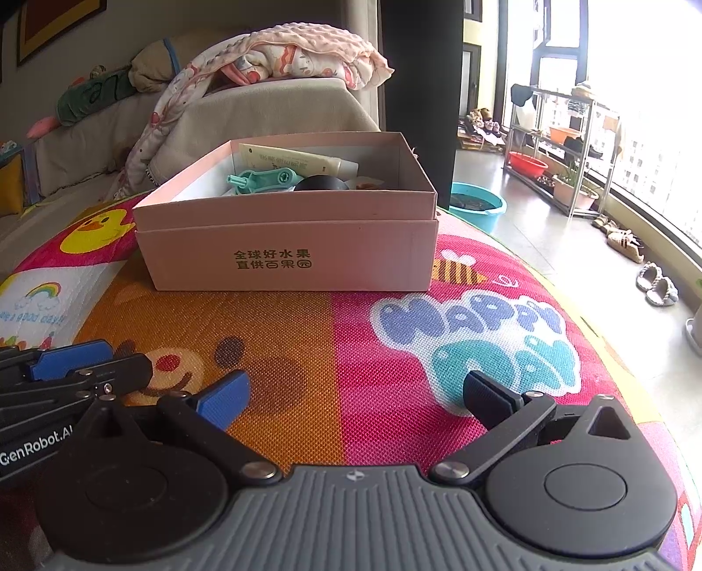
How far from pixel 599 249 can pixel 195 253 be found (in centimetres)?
185.2

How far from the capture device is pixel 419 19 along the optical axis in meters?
0.66

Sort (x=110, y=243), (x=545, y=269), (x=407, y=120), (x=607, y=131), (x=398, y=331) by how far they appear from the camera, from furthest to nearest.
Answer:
(x=607, y=131), (x=545, y=269), (x=407, y=120), (x=110, y=243), (x=398, y=331)

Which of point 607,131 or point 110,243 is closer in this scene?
point 110,243

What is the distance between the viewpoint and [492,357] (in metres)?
0.16

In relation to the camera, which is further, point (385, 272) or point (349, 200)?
point (385, 272)

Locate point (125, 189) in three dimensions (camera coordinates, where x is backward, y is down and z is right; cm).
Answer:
(-46.9, -19.5, -42.3)

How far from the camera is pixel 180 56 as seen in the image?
736mm

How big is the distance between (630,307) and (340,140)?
1.38 m

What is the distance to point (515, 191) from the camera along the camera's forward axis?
76.98 inches

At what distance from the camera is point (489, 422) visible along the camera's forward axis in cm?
10.2

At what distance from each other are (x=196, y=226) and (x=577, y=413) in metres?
0.21

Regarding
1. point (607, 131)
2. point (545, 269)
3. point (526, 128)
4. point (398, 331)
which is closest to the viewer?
point (398, 331)

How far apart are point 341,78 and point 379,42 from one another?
360 millimetres

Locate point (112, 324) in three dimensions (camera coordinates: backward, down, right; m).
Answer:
(-0.184, 0.020, -0.171)

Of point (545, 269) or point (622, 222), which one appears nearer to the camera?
point (545, 269)

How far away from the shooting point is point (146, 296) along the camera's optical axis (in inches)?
8.21

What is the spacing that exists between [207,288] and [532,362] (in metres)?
0.21

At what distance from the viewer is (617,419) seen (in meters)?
0.07

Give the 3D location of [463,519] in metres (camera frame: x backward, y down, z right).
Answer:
(-0.042, 0.037, 0.018)

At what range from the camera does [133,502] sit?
3.9 cm

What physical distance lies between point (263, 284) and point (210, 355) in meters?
0.06

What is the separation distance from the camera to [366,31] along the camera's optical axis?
1.925ft
